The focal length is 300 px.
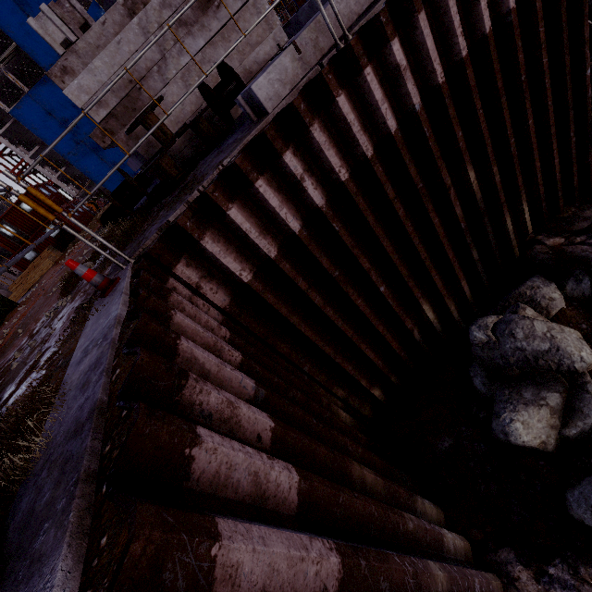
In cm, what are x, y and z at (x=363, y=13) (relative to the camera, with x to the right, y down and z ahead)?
(95, -399, 418)

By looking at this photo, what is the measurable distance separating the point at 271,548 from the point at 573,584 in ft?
16.7

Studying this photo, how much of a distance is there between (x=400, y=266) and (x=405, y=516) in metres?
3.69

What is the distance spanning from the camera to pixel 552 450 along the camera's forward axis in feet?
14.7

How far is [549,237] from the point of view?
654cm

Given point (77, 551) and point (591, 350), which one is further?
point (591, 350)

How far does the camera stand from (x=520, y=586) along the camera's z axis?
401cm

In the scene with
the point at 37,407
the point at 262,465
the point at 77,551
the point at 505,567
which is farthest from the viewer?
the point at 505,567

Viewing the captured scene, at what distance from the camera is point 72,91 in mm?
4996

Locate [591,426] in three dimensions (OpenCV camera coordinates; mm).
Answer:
(4356, 1929, 4363)

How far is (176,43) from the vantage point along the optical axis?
527cm

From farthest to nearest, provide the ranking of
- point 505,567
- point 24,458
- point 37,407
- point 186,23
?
point 186,23, point 505,567, point 37,407, point 24,458

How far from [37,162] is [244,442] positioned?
3.44 meters

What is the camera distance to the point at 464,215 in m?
5.75

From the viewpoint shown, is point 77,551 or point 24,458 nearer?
point 77,551

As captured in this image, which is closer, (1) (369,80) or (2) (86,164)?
(1) (369,80)

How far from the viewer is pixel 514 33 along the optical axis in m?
4.48

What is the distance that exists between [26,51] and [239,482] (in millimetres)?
63949

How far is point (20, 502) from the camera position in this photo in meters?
1.51

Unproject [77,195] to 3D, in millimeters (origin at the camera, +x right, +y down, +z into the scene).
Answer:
(-37184, -17059, 50312)

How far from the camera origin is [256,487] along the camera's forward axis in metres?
1.72

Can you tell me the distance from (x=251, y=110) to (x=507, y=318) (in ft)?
17.3

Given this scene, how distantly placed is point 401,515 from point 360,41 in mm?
5489
